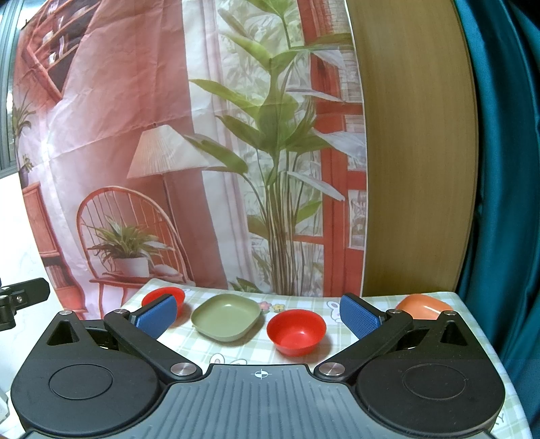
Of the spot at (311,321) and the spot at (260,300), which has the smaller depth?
spot at (311,321)
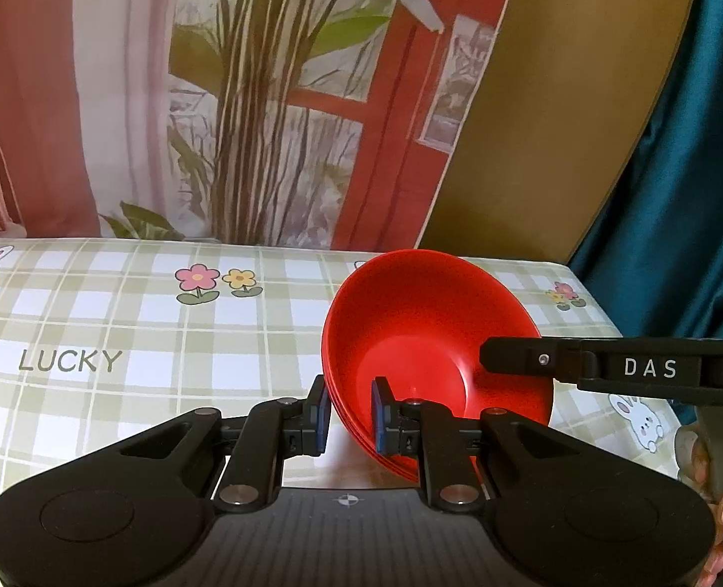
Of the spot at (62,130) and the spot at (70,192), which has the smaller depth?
spot at (62,130)
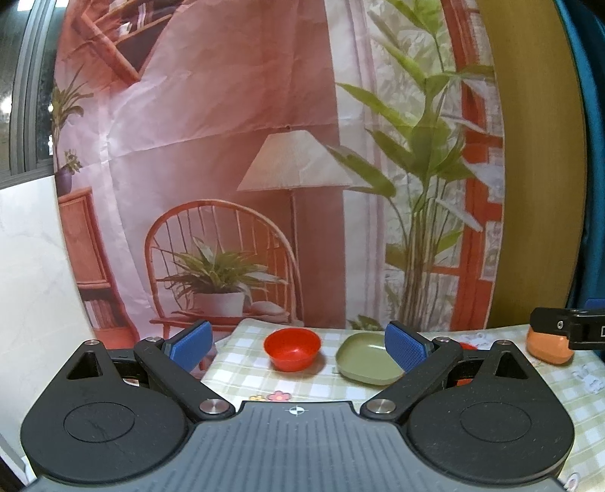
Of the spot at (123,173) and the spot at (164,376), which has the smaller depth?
spot at (164,376)
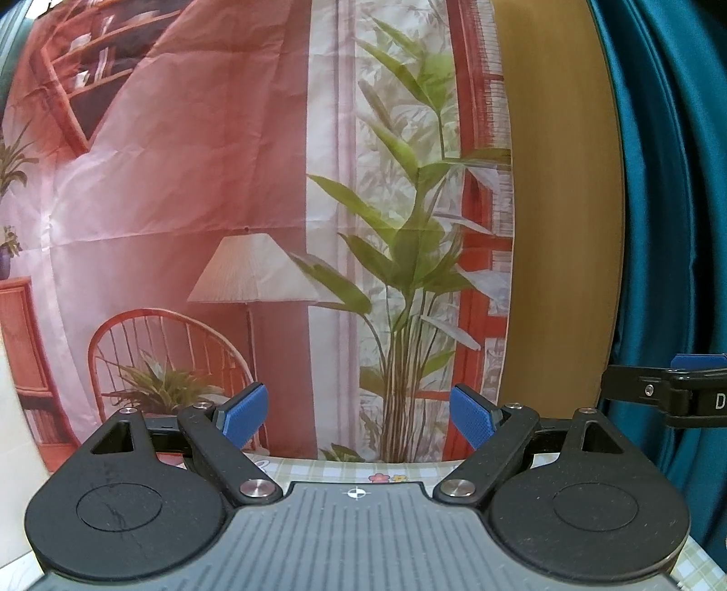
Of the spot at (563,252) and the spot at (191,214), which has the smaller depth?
spot at (191,214)
